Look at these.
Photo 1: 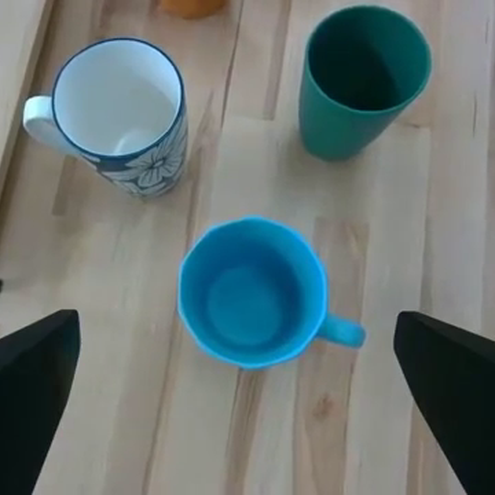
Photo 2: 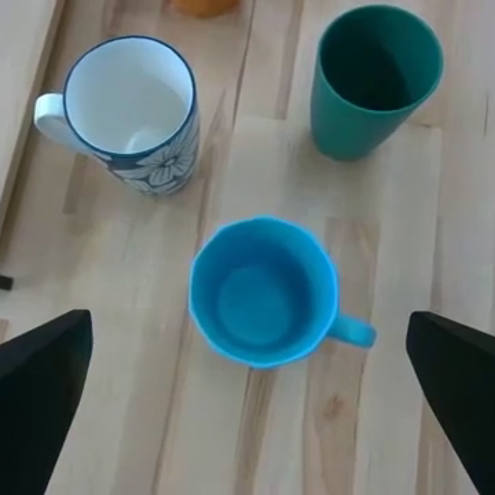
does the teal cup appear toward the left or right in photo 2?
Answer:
right
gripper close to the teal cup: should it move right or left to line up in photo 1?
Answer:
right
